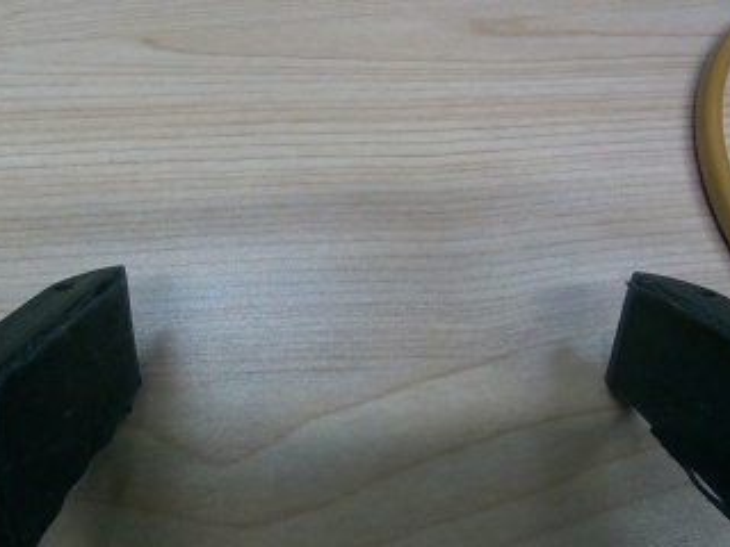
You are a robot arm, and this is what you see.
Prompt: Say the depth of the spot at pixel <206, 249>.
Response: ~132 mm

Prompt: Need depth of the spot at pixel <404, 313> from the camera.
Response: ~131 mm

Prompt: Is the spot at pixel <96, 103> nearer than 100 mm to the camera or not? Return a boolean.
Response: false

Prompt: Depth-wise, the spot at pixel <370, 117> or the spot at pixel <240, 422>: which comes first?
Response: the spot at pixel <240, 422>

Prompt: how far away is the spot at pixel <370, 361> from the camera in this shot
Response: ~126 mm

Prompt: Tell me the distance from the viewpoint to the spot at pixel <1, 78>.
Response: ~143 mm

